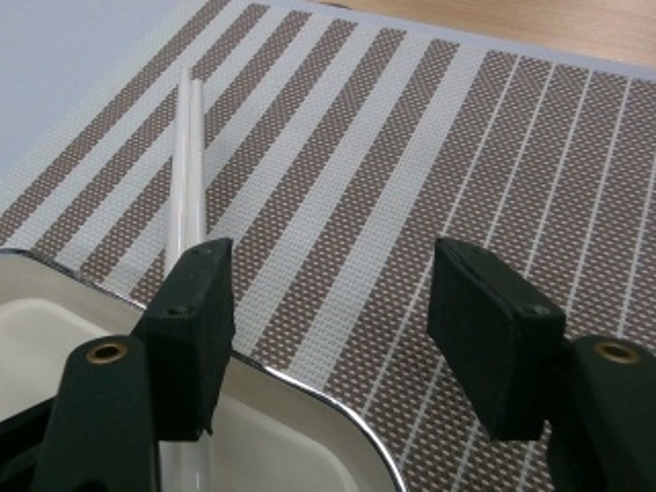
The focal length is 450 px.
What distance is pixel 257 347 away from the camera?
0.413 ft

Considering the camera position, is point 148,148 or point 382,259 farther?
point 148,148

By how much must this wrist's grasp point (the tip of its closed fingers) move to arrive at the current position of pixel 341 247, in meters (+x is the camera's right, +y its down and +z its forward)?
(0.003, -0.006, 0.029)

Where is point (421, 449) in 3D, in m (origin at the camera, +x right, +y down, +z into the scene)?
(0.023, 0.050, 0.111)

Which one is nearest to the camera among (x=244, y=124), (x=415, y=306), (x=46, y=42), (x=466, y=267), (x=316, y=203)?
(x=466, y=267)

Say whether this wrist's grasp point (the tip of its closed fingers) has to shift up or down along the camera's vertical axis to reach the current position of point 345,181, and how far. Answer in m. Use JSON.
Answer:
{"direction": "up", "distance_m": 0.029}

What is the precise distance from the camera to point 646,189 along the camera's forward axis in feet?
0.476

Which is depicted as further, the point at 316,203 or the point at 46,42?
the point at 46,42

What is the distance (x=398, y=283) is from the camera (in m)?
0.134

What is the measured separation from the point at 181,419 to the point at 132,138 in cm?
13.6

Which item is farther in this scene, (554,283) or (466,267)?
(554,283)

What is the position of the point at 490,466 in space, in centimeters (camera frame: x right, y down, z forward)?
(3.8, 5.2, 10.8)

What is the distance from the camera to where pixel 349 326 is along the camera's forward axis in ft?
0.419

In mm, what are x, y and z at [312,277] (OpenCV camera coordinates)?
(-5, 10, 136)

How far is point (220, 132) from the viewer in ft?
0.559

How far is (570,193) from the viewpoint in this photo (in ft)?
0.479

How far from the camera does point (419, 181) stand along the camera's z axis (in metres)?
0.152

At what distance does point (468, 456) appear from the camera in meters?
0.110

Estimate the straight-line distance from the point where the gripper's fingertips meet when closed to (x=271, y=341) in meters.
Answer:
0.030

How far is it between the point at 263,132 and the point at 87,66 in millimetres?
102

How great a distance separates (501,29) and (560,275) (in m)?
0.145

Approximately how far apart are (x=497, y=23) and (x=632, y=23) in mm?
58

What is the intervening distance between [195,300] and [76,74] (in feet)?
0.595

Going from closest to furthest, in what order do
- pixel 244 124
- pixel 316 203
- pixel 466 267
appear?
pixel 466 267, pixel 316 203, pixel 244 124

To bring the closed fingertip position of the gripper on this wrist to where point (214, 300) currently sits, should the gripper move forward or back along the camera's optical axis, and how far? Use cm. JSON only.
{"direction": "back", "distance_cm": 3.3}

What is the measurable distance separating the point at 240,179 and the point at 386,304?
6.9 centimetres

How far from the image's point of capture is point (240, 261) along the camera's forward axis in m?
0.141
